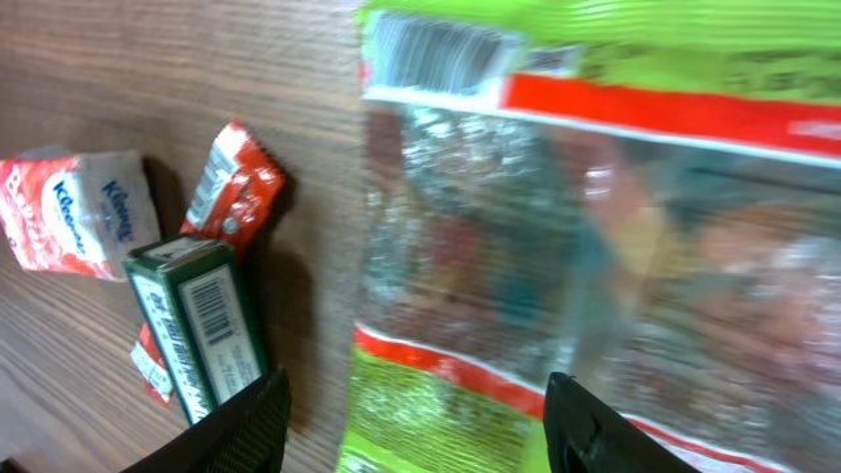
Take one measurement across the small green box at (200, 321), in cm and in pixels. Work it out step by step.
Physical size: about 3.7 cm
Edge pixels: (156, 340), (247, 302)
Size in the image = sqrt((247 - 156)^2 + (340 - 302)^2) = 99 px
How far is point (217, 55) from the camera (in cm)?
15.2
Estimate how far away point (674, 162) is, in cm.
8.8
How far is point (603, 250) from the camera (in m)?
0.101
